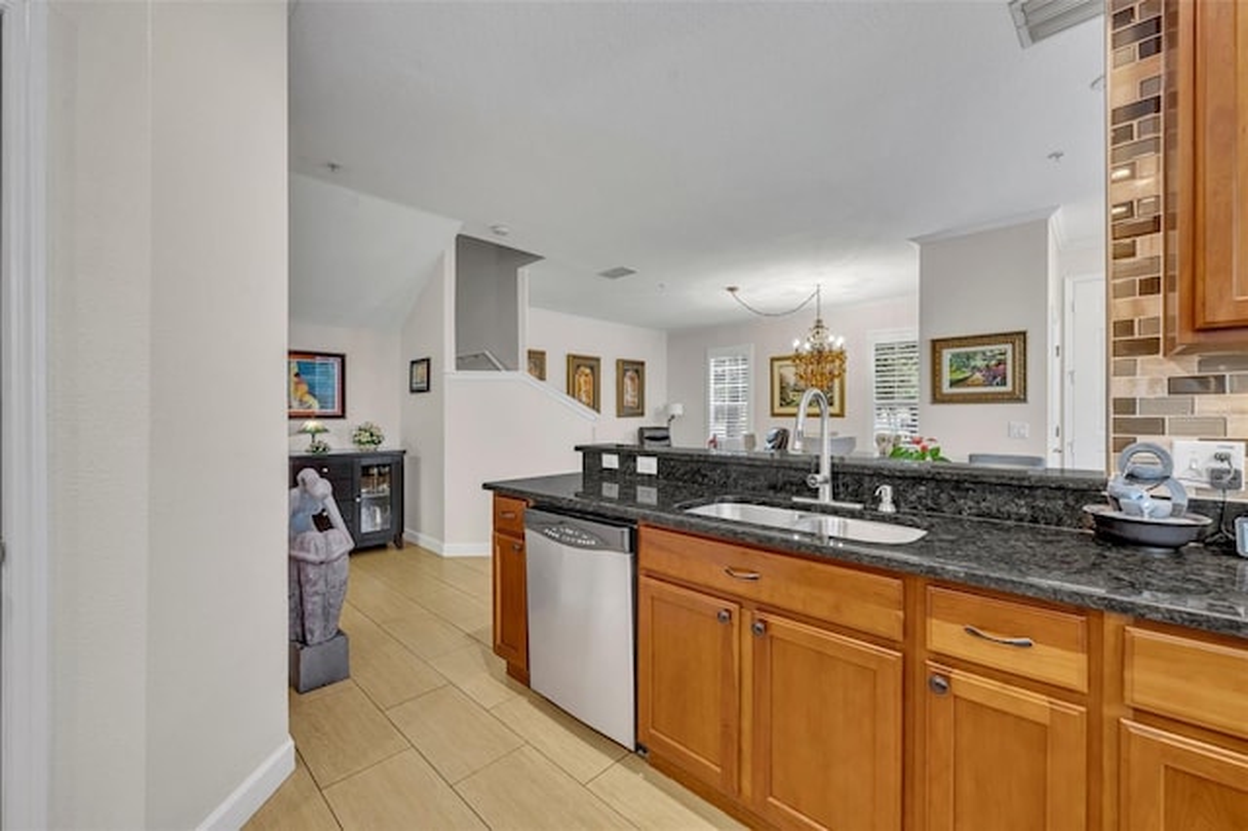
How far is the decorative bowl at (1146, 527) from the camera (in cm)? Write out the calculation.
Edge pixels: (1084, 511), (1211, 523)
Real size ≈ 31.0 cm
Apparent size = √((1211 − 1084)² + (523 − 511)²) = 128 px
Focal length ≈ 520 px
Distance from the camera = focal length × real size / apparent size = 520 × 31.0 / 128 = 125.9 cm
